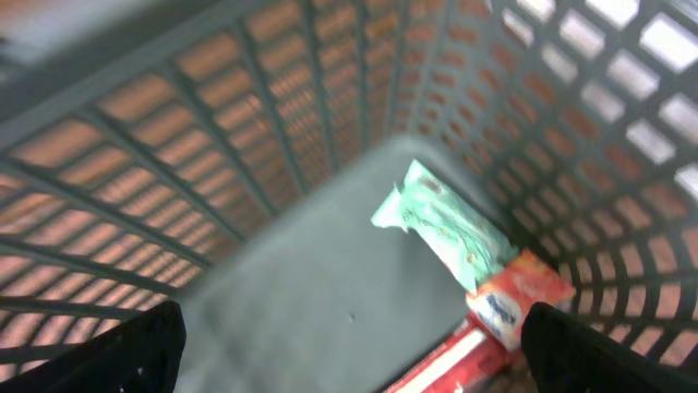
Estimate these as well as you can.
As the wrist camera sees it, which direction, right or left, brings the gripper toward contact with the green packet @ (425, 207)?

Right

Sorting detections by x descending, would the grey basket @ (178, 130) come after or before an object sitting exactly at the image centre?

After

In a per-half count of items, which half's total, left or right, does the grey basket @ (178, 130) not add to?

Right

